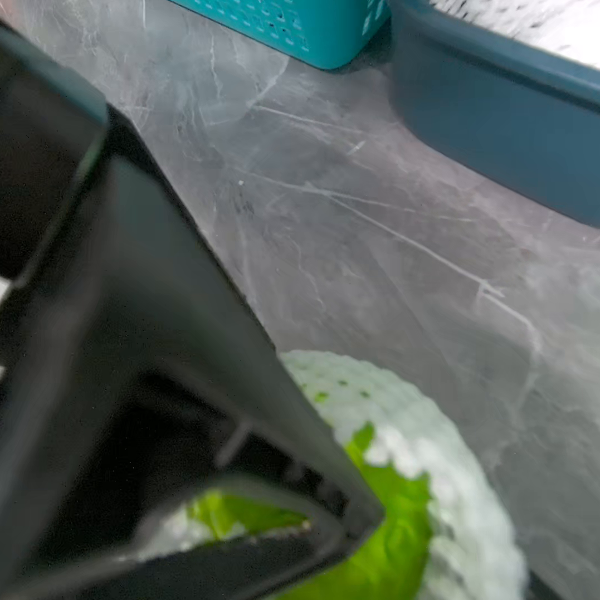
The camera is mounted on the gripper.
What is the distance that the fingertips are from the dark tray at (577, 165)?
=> 0.148m
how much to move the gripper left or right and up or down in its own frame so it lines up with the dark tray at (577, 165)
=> 0.106m to the right, 0.074m up
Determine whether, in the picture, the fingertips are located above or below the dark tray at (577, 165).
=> below
